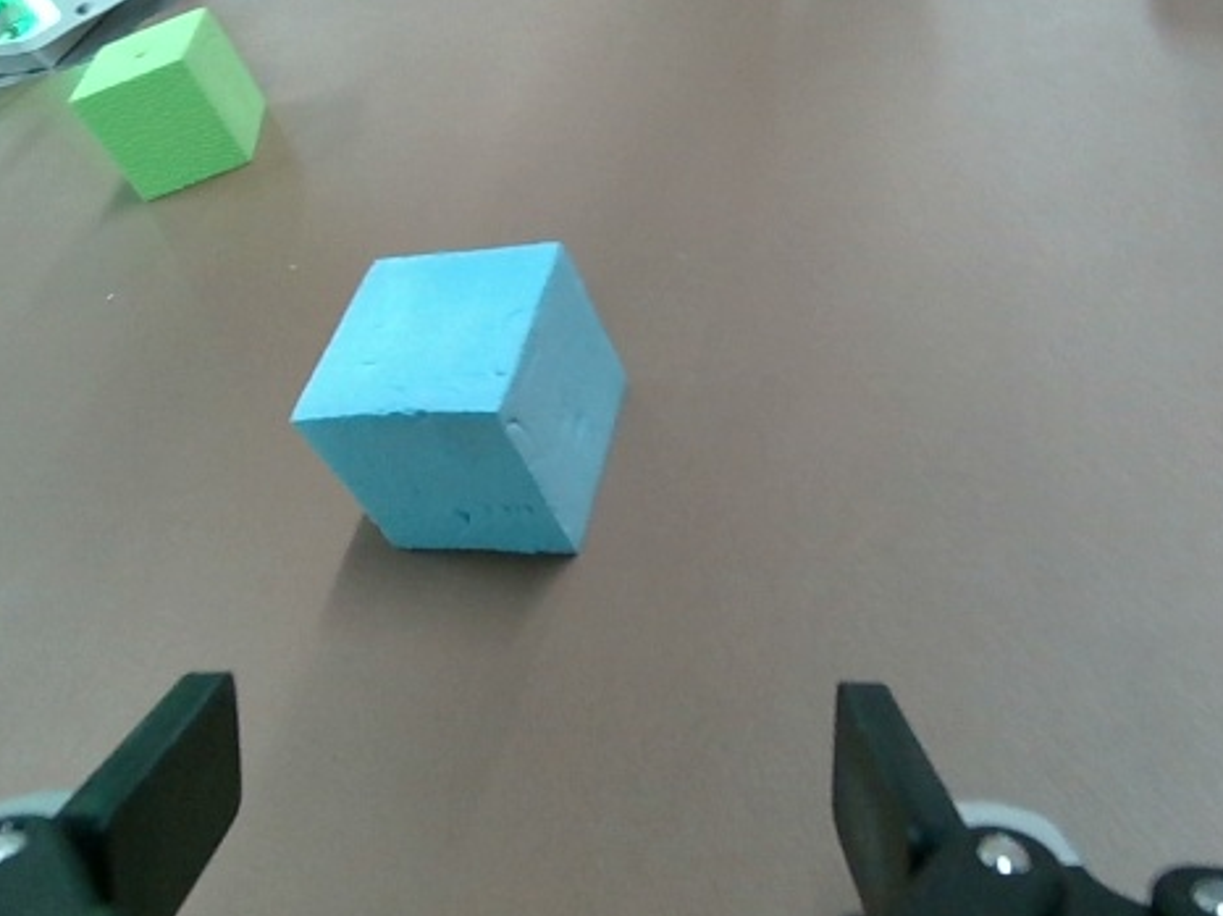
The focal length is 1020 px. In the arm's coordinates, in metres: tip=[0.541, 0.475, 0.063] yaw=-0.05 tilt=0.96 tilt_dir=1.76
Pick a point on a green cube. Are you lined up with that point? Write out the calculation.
Green cube: pixel (171, 103)
Going straight down, the gripper lands at: (670, 852)
Error right in the image ≈ -0.217 m
Error up in the image ≈ 0.348 m
Image right, in the arm's axes = (cos(yaw), sin(yaw)) = (cos(-0.05), sin(-0.05)) = (0.999, -0.050)
Image up, in the arm's axes = (-sin(yaw), cos(yaw)) = (0.050, 0.999)
Move = error right × image right + error up × image up = -0.217 × (0.999, -0.050) + 0.348 × (0.050, 0.999) = (-0.199, 0.359) m
New position = tip + move = (0.541, 0.475) + (-0.199, 0.359) = (0.342, 0.834) m
Distance to move = √((-0.199)² + 0.359²) = 0.410 m
Lined up (within 0.02 m)? 0.410 ≥ 0.02, so no
